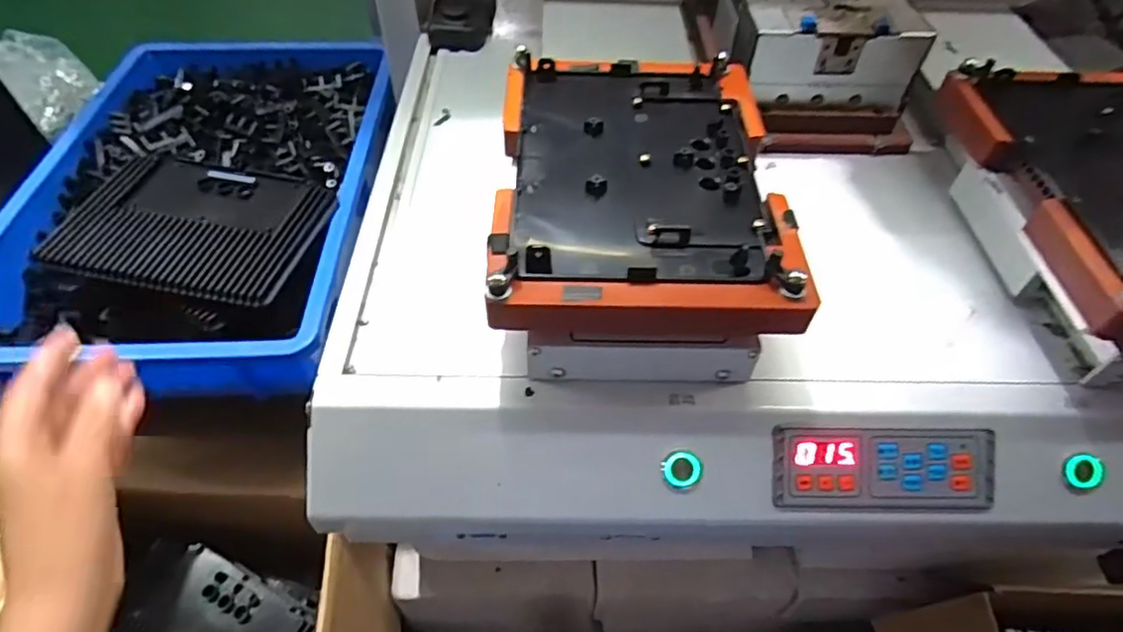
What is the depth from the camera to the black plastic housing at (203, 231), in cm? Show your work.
Opposite edges: (34, 258), (335, 195)
True size parallel to the image plane ≈ 24.5 cm
Size in the image = √((335 - 34)² + (258 - 195)²) = 308 px
Focal length ≈ 620 px
Distance from the camera = focal length · true size / size in the image = 620 · 24.5 / 308 = 49.3 cm
